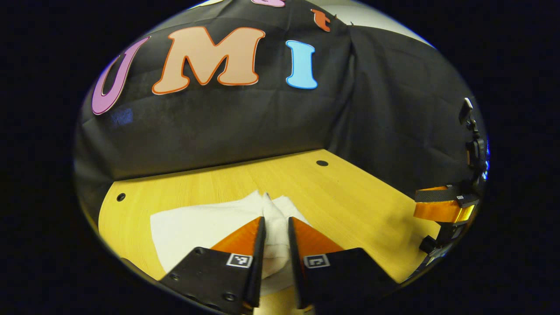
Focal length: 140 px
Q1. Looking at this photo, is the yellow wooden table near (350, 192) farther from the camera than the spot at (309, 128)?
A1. No.

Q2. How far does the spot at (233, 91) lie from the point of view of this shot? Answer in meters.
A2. 0.373 m.

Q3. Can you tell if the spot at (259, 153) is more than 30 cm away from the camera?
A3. Yes.

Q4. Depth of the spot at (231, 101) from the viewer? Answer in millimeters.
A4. 388 mm.

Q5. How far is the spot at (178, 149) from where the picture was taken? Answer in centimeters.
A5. 37.6 cm.

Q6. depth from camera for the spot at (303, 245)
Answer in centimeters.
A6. 8.2 cm.

